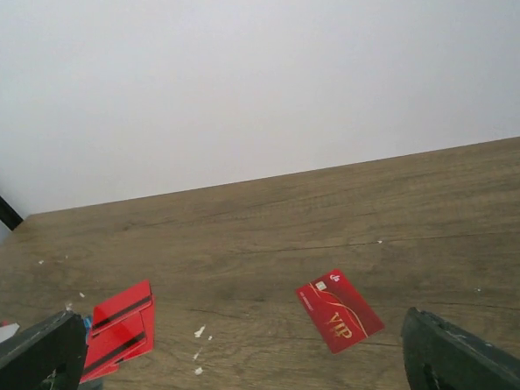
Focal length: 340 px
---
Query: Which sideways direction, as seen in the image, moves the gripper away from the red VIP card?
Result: left
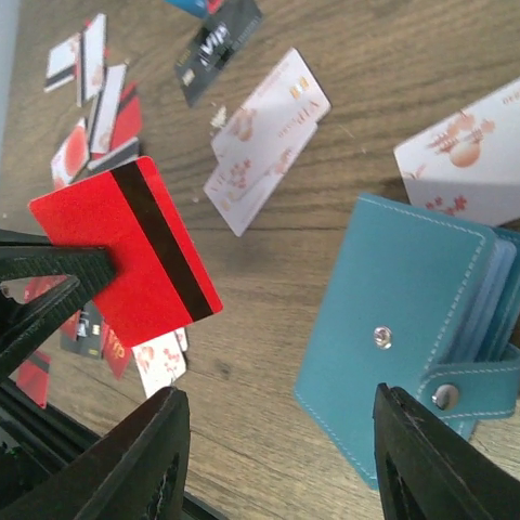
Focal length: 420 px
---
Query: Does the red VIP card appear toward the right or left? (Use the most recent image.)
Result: left
